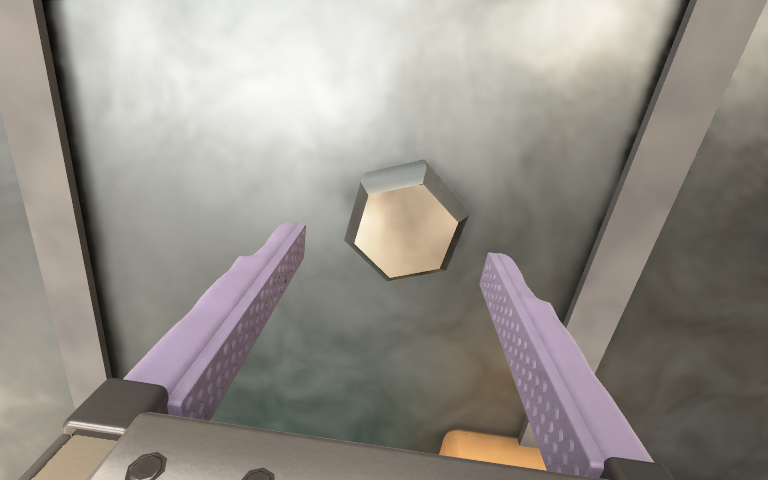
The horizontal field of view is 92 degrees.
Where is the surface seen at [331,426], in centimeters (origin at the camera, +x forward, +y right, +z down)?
(29.5, -4.2, 14.8)

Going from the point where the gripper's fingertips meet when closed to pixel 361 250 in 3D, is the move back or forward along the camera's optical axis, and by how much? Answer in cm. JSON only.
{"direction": "forward", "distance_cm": 3.3}

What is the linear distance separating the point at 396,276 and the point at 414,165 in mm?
62

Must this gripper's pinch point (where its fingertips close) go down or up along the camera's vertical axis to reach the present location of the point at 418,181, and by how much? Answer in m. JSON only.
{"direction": "up", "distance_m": 0.036}

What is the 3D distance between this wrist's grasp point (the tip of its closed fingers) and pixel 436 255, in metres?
0.04

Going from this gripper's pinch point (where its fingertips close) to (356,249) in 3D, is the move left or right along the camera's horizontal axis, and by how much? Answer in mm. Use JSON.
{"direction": "left", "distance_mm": 20}

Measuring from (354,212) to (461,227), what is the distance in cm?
5.8

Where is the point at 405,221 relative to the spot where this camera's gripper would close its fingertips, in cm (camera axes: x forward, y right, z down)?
(2.6, 0.6, -1.6)

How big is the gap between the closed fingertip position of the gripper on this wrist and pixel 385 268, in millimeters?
38

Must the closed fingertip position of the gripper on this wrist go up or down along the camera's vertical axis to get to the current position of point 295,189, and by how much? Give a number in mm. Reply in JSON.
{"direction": "up", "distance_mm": 37}

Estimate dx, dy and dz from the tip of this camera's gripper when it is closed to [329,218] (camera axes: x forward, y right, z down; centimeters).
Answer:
(5.9, -3.8, -2.0)

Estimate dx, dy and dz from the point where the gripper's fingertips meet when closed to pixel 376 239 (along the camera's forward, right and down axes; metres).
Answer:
(0.030, -0.009, -0.007)

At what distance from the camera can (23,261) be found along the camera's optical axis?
25.0 cm

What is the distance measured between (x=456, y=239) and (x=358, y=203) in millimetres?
56

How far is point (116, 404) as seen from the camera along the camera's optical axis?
0.07 metres

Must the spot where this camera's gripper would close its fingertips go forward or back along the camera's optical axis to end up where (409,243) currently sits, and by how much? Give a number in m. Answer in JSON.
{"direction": "forward", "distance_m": 0.030}

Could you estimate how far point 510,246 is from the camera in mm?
228

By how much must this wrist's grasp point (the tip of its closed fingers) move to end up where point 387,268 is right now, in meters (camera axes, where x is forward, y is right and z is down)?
(0.037, -0.003, 0.009)

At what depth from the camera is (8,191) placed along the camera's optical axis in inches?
9.10

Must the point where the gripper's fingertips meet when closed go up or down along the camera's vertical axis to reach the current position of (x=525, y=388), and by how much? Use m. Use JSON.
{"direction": "down", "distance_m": 0.036}
